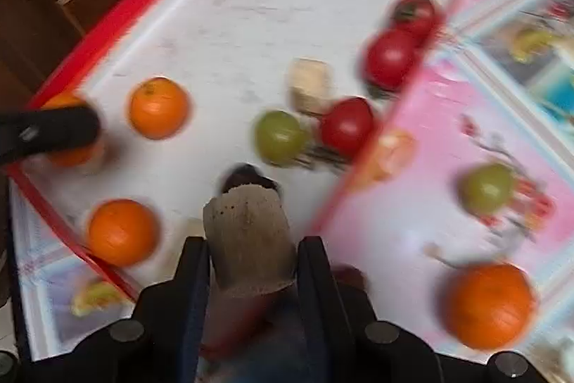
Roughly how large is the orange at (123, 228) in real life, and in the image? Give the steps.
Actual span ≈ 3.2 cm
Edges: (123, 198), (123, 266)
Apparent span = 266 - 198 = 68 px
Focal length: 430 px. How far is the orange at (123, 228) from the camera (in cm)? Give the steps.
Distance = focal length * actual span / apparent span = 430 * 3.2 / 68 = 20.2 cm
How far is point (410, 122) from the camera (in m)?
0.215
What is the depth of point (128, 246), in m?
0.191
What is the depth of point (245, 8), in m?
0.287
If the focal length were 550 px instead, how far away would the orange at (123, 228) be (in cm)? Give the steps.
Distance = focal length * actual span / apparent span = 550 * 3.2 / 68 = 25.9 cm
